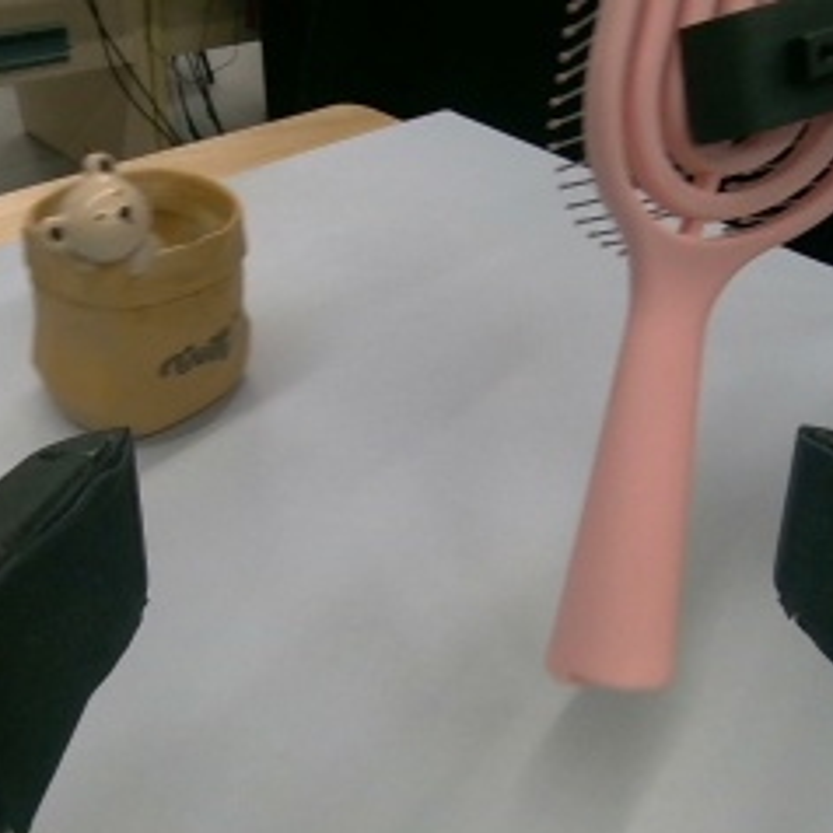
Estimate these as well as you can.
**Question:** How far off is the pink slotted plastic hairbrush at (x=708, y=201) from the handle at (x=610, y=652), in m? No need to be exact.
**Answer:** 0.10 m

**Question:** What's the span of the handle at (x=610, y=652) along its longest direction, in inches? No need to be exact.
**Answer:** 4 in

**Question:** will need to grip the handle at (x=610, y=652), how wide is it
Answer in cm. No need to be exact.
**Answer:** 2 cm

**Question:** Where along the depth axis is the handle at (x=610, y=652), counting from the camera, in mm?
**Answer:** 168 mm

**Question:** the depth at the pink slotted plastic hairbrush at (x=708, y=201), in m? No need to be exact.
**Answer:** 0.16 m

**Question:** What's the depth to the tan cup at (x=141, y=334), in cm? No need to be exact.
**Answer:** 27 cm

